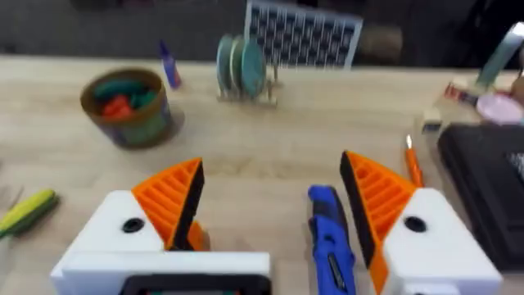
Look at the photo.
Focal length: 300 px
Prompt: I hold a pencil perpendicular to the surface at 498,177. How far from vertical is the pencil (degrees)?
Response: 2

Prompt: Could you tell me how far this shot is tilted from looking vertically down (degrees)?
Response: 38

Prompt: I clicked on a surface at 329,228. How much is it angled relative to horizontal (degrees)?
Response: 8

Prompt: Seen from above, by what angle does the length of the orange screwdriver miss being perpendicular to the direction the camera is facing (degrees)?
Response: 83

